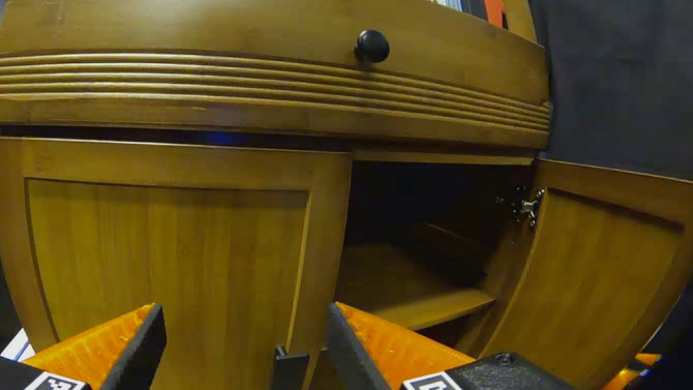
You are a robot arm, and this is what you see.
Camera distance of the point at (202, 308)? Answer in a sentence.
Seen from the camera, the point at (202, 308) lies at a depth of 228 mm.

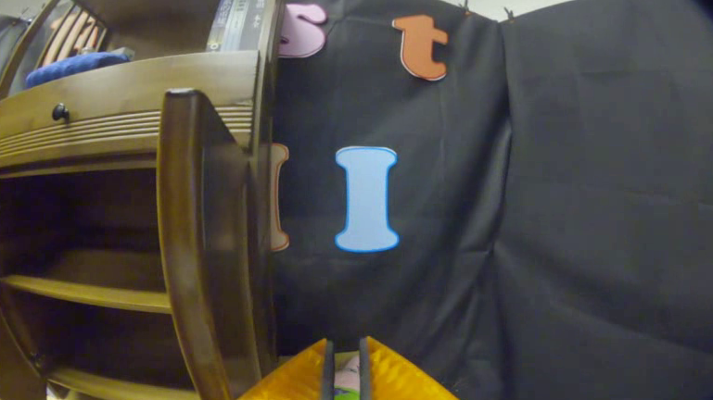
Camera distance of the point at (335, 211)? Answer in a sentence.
Seen from the camera, the point at (335, 211) lies at a depth of 812 mm.

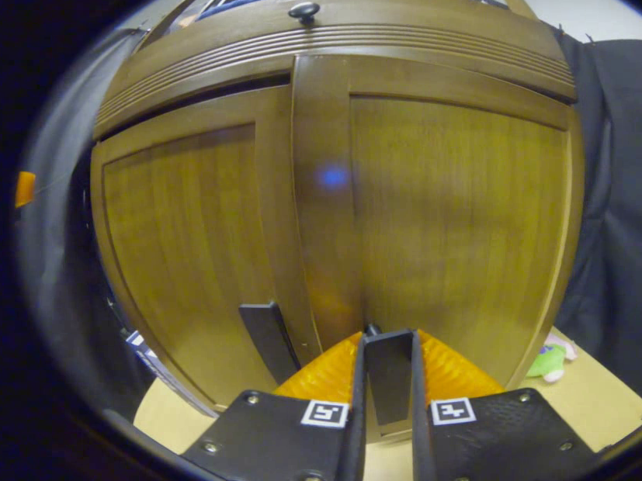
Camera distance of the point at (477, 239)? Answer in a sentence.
Seen from the camera, the point at (477, 239) lies at a depth of 170 mm.

